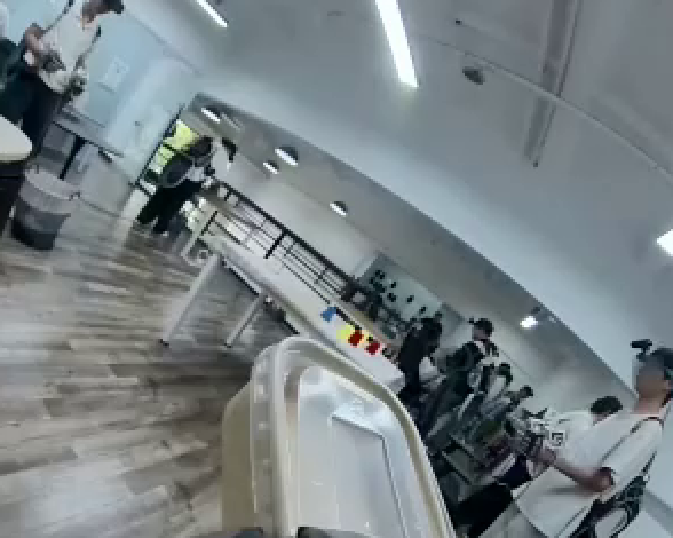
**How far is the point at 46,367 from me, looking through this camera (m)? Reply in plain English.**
Maybe 1.15 m.

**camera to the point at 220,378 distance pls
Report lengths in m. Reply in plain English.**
The camera is 2.15 m from the point at 220,378.

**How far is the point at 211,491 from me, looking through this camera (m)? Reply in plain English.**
The point at 211,491 sits about 1.21 m away.

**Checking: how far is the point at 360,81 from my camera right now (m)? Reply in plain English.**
Maybe 4.85 m.

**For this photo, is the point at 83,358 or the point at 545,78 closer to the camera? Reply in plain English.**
It's the point at 83,358.

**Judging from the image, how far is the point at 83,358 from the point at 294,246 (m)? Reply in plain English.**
Straight line: 3.95 m.

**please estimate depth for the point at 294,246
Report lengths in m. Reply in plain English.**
The point at 294,246 sits about 5.21 m away.

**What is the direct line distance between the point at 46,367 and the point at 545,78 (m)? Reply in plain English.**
My estimate is 4.22 m.

